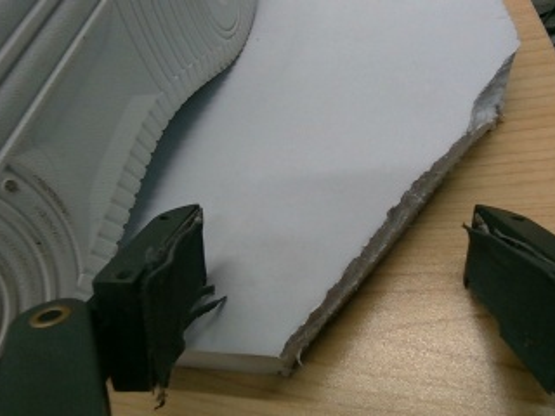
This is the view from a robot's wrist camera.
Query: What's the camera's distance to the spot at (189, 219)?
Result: 0.090 m from the camera.
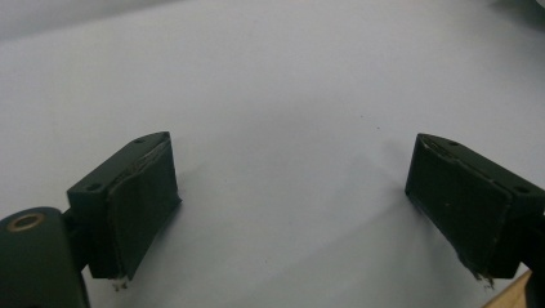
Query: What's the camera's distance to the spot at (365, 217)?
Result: 0.099 m from the camera.
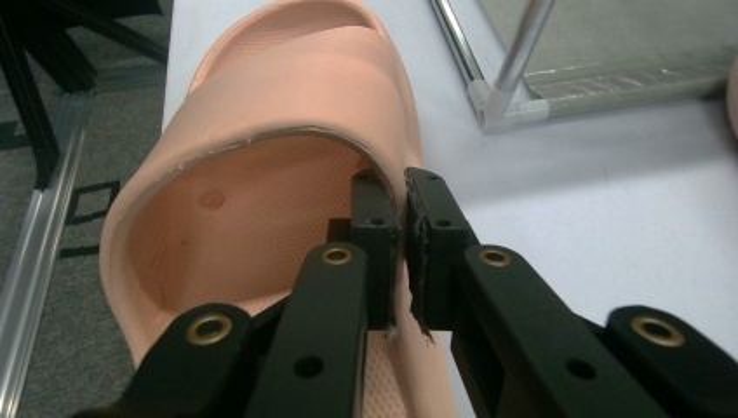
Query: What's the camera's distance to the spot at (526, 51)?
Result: 0.162 m from the camera.
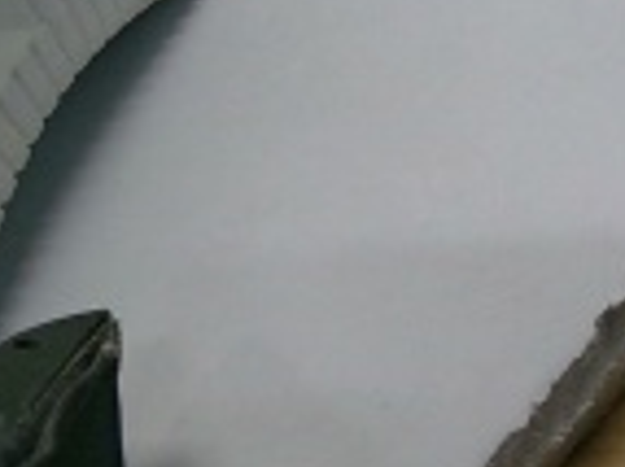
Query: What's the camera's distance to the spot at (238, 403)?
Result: 0.114 m from the camera.
